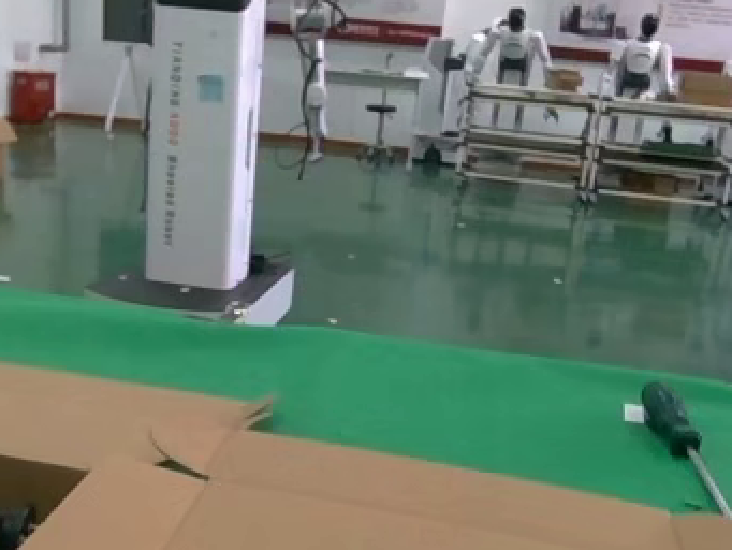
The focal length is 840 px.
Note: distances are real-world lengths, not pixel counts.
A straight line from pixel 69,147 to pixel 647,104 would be 4.35m long.
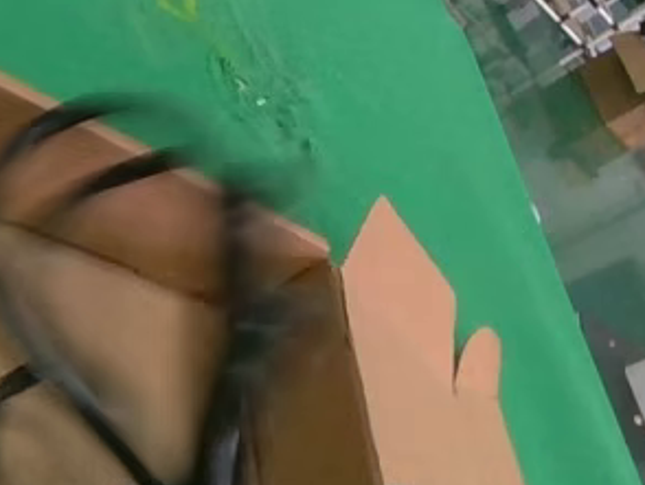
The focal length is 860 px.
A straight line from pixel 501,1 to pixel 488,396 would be 4.53m long.
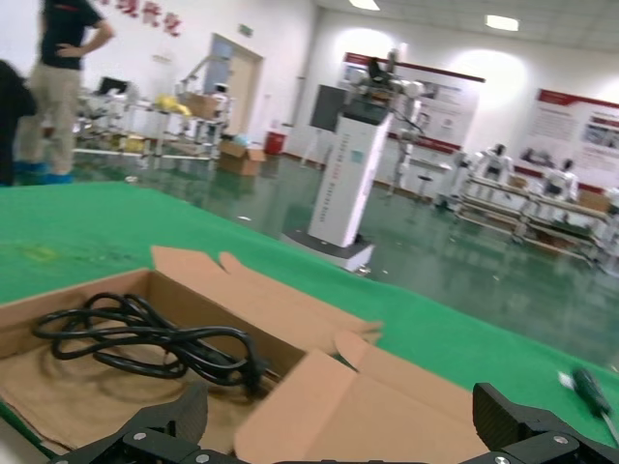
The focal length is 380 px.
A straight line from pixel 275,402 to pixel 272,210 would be 3.86m long.
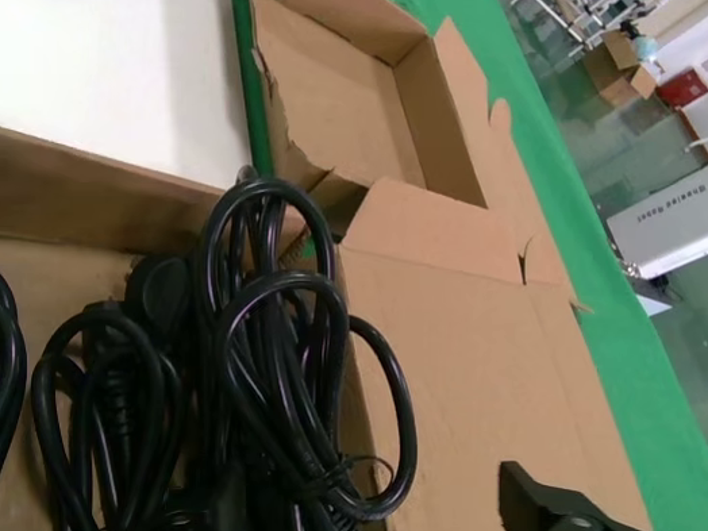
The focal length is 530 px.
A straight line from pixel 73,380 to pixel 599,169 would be 4.12m long.
